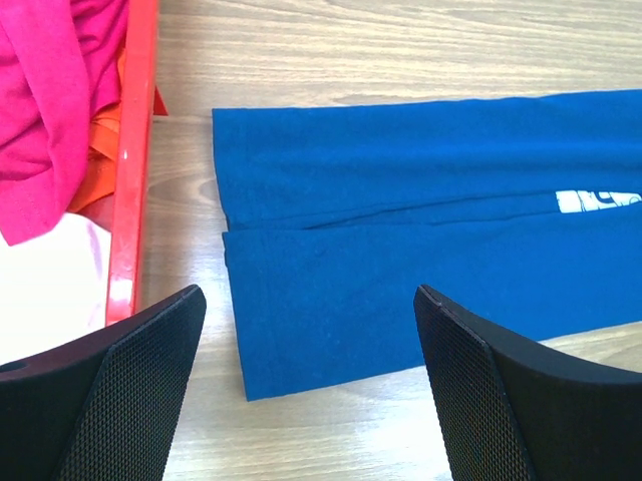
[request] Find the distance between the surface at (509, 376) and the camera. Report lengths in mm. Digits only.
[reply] 74
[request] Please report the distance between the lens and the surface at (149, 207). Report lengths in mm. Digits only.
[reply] 278
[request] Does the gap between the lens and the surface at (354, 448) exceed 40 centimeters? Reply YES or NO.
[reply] NO.
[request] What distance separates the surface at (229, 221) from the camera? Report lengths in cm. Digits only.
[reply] 28.2
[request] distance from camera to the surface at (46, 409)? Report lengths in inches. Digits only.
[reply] 2.6
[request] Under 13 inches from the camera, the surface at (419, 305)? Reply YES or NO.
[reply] YES.
